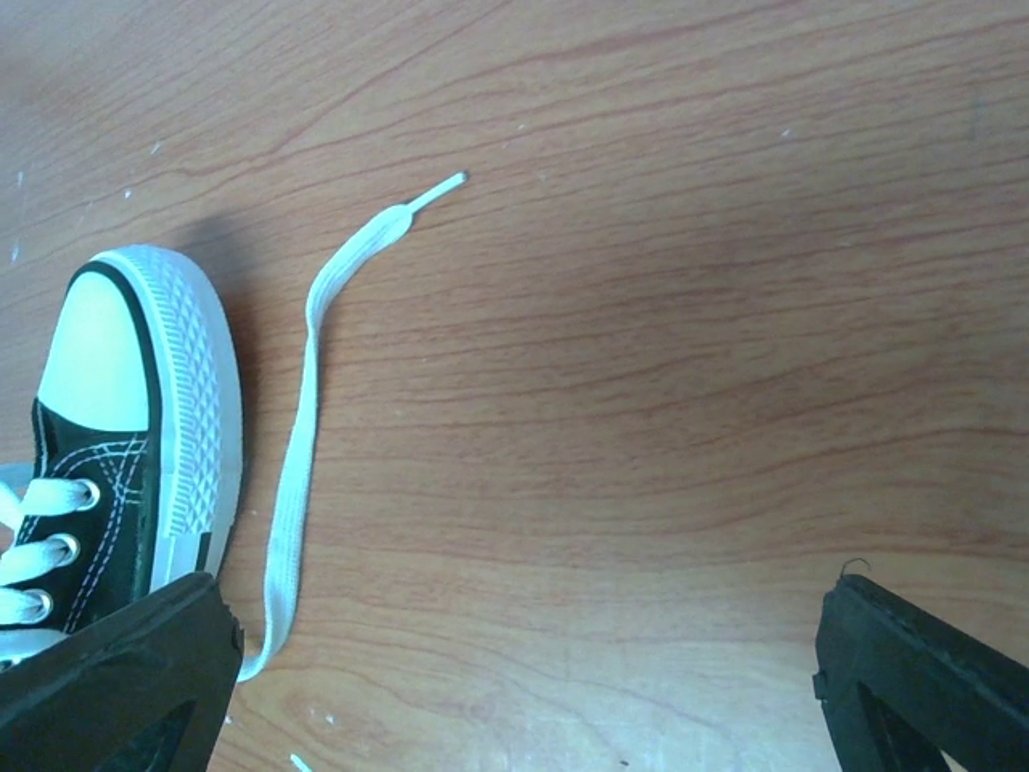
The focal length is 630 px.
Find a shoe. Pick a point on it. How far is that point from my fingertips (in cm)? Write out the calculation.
Where the fingertips would meet: pixel (522, 608), depth: about 9.5 cm
Shoe: pixel (126, 507), depth: about 18.4 cm
Forward = object depth - fingertip depth = 18.4 - 9.5 = 8.9 cm
Right of the fingertips: about -11.6 cm
Down from the fingertips: about 0.2 cm
Total distance = sqrt(forward^2 + right^2 + down^2) = sqrt(8.9^2 + (-11.6)^2 + 0.2^2) = 14.6 cm
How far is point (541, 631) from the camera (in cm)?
15.3
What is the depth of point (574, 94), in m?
0.161
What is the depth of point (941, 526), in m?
0.115
